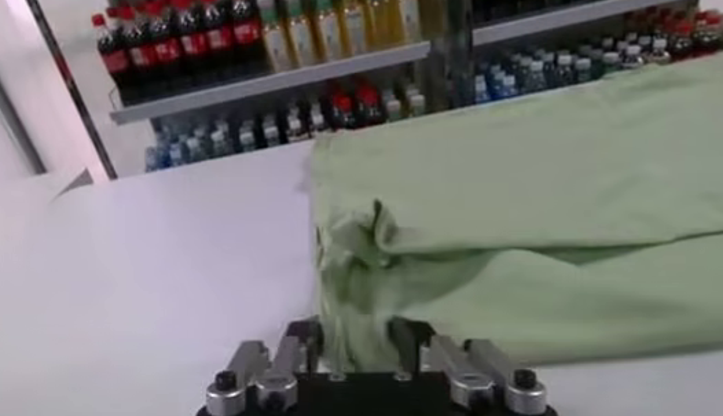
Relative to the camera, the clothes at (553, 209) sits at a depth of 30 cm.
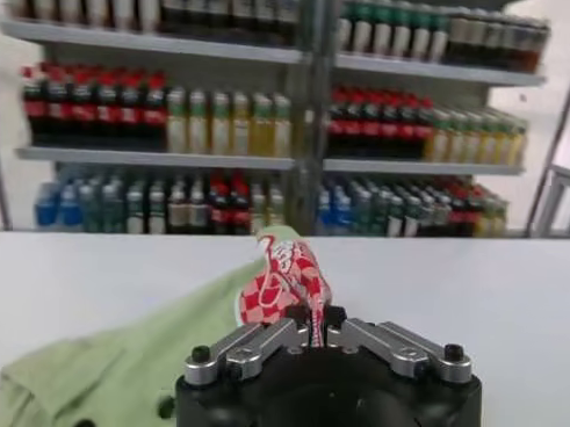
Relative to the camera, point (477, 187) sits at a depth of 173 cm.
